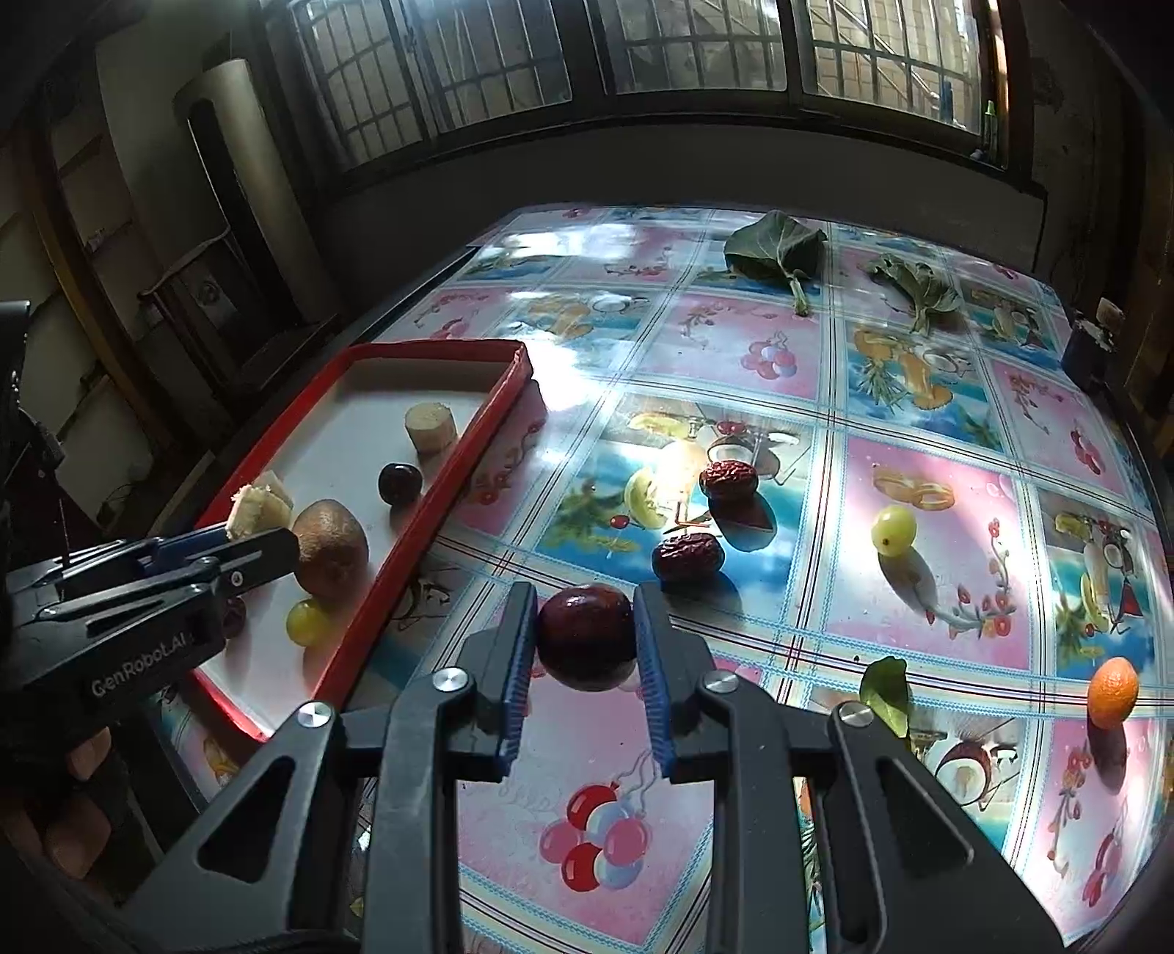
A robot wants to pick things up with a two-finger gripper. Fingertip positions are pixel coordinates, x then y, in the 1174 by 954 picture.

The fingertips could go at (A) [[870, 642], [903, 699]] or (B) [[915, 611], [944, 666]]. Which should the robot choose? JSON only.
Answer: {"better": "A", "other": "misses"}

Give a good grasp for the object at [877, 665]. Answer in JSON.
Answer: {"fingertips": [[883, 640], [884, 709]]}

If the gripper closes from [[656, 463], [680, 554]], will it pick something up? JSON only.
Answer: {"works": false, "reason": "misses"}

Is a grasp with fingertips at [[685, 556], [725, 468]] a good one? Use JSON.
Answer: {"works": false, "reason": "blocked"}

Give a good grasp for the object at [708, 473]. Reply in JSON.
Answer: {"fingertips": [[712, 456], [729, 528]]}

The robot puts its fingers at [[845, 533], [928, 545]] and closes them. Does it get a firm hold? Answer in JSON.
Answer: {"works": true}

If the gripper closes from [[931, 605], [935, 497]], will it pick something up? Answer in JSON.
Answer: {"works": false, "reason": "misses"}

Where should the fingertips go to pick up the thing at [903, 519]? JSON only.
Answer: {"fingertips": [[854, 516], [922, 565]]}

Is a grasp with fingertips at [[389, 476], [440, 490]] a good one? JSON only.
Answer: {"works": true}

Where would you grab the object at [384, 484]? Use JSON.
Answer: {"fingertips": [[392, 525], [423, 465]]}

